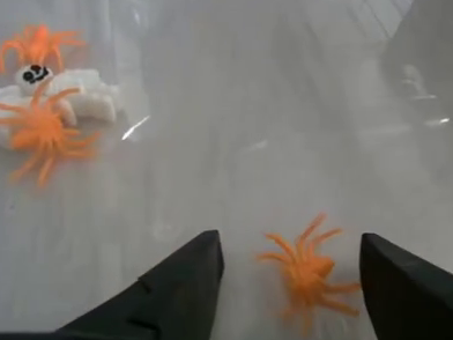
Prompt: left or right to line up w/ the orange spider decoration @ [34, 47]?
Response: left

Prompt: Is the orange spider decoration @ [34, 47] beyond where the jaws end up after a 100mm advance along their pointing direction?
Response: No

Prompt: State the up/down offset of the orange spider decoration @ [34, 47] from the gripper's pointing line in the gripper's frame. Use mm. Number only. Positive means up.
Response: 57

